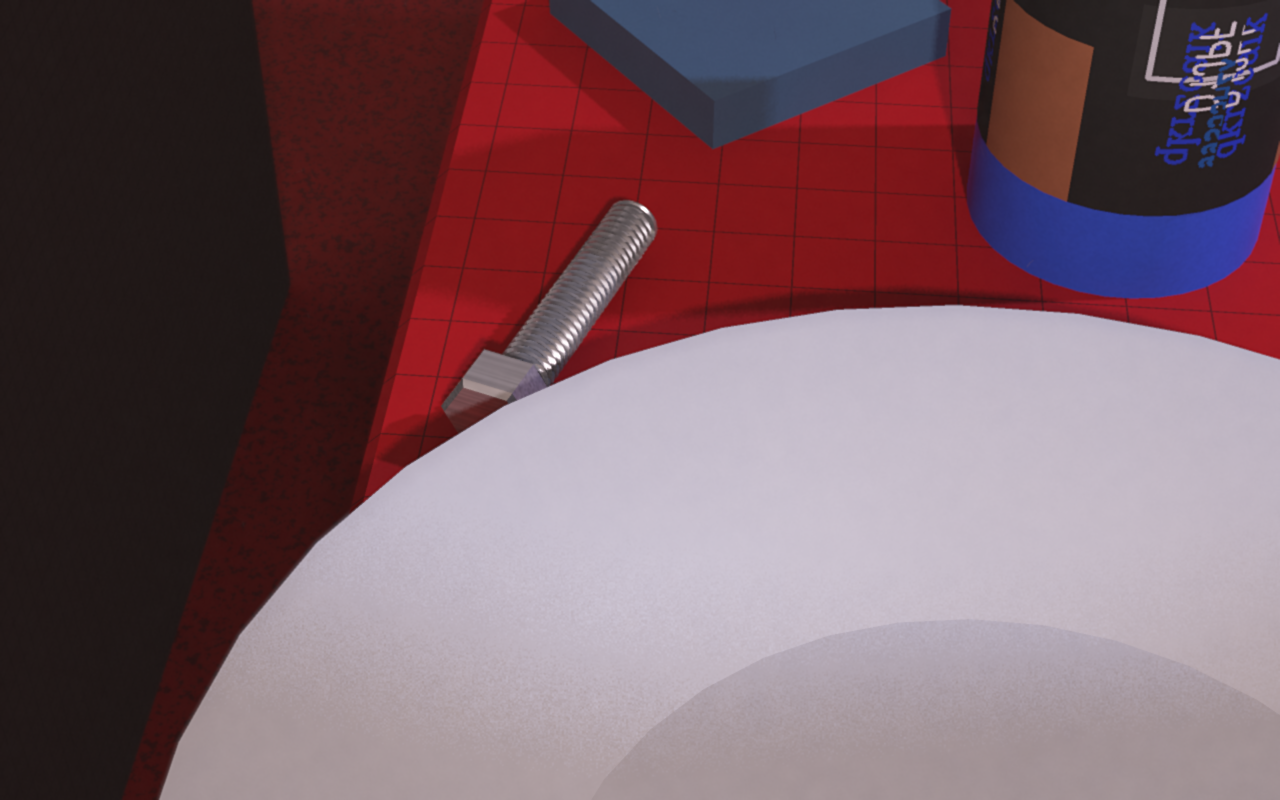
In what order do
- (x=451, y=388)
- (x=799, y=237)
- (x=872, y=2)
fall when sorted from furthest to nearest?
1. (x=872, y=2)
2. (x=799, y=237)
3. (x=451, y=388)

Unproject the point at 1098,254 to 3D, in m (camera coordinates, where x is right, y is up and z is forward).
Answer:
(0.066, 0.021, 0.306)

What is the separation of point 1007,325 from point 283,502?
3.333 ft

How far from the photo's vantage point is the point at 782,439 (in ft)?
0.872

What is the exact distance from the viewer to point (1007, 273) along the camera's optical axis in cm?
31.5

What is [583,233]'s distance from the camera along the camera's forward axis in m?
0.321

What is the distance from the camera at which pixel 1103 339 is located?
271 mm

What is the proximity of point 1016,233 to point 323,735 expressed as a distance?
0.136 m

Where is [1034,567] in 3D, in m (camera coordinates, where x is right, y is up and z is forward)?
(0.048, -0.021, 0.261)

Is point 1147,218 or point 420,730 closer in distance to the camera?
point 420,730

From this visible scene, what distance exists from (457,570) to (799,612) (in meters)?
0.042

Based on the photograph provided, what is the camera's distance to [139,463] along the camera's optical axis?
108.8cm

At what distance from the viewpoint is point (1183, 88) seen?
0.286 m

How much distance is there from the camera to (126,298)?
1049 mm

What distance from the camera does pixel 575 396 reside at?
262 mm

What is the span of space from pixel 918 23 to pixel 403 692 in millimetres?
163

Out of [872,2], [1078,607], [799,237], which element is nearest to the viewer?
[1078,607]

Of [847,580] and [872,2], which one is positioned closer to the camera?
[847,580]

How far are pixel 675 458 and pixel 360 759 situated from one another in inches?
2.25

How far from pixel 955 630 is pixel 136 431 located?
34.37 inches

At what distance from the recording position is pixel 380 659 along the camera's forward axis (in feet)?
0.779

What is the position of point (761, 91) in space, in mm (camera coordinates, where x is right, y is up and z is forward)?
(19, 49, 336)

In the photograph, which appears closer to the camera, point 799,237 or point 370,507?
point 370,507
